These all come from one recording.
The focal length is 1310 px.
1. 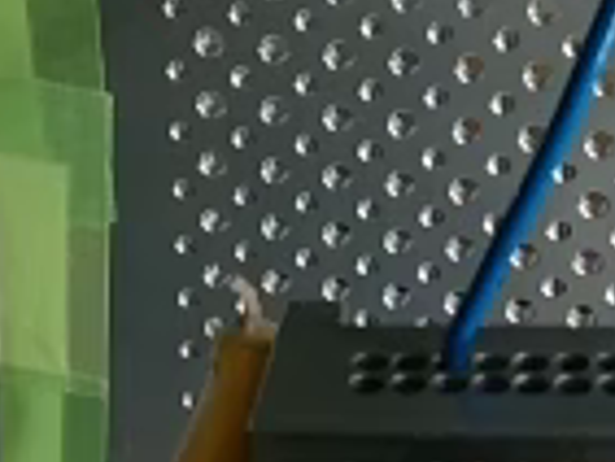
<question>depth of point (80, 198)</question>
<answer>About 434 millimeters from the camera.</answer>
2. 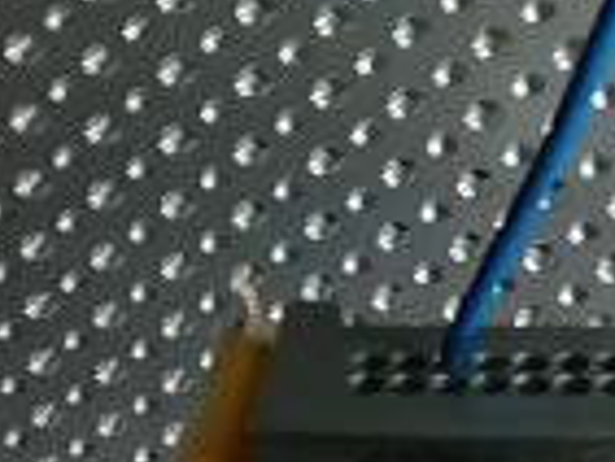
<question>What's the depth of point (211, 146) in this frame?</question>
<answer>Roughly 352 millimeters.</answer>
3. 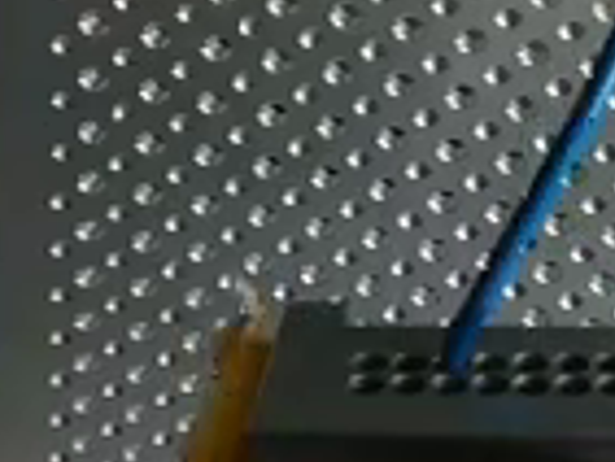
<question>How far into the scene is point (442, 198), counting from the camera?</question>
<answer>Approximately 442 millimeters.</answer>
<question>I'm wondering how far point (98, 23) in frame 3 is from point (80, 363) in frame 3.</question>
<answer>They're about 140 millimeters apart.</answer>
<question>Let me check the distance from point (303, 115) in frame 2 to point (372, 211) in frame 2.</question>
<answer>About 32 millimeters.</answer>
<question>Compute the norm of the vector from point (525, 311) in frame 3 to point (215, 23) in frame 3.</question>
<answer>Just about 146 millimeters.</answer>
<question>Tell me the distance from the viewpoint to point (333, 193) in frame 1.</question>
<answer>Depth: 412 millimeters.</answer>
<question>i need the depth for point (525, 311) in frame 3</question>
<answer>It's about 458 millimeters away.</answer>
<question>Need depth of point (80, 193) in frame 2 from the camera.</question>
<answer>The camera is 368 millimeters from point (80, 193) in frame 2.</answer>
